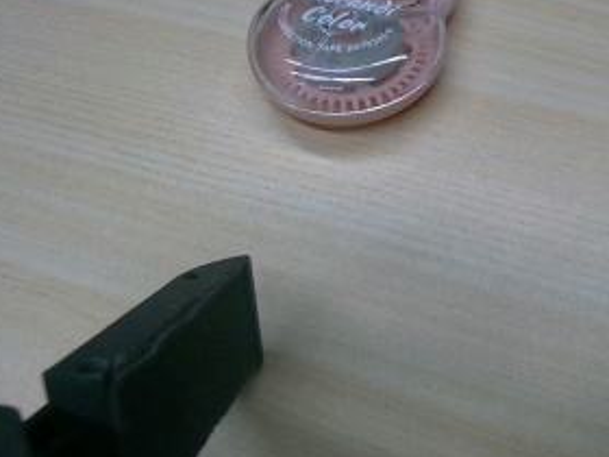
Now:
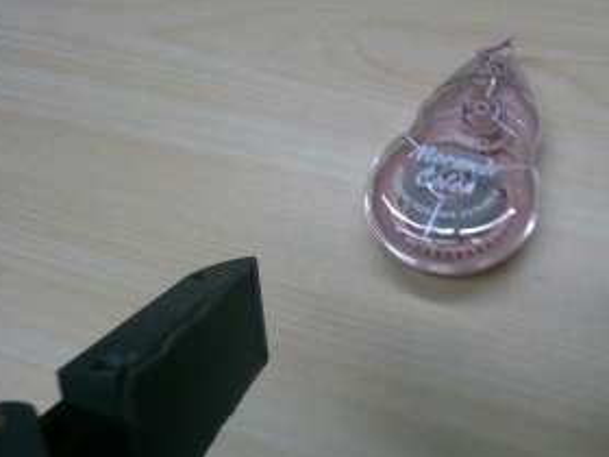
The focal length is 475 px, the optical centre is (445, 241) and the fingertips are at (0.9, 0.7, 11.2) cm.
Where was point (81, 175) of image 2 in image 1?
out of view
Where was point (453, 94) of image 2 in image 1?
out of view
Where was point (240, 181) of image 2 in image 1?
[118, 33]
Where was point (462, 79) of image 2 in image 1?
out of view
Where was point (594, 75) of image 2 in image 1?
out of view
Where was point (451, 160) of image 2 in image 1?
[345, 0]
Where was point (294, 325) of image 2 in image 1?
[157, 174]
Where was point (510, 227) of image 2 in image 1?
[409, 79]
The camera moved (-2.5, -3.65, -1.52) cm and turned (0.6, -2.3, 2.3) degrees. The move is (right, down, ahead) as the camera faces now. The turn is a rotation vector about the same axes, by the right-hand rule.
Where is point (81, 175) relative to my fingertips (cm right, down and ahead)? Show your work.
Same point in image 1: out of view, so can't triangulate
Depth: about 16.6 cm
Right of the camera: about -12.9 cm
Down from the camera: about -2.3 cm
From the fingertips = (right, down, depth) - fingertips = (-12.9, -2.3, 16.6) - (0.9, 0.7, 11.2) = (-13.8, -3.0, 5.4) cm
Between the fingers? no
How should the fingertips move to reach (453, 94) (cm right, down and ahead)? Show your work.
Same point in image 1: out of view, so can't triangulate
Depth: about 15.9 cm
Right of the camera = (x - centre x) * depth / focal length = (453 - 445) * 15.9 / 475 = 0.3 cm
Down from the camera = (y - centre y) * depth / focal length = (94 - 241) * 15.9 / 475 = -4.9 cm
From the fingertips = (right, down, depth) - fingertips = (0.3, -4.9, 15.9) - (0.9, 0.7, 11.2) = (-0.6, -5.6, 4.7) cm
Between the fingers? no
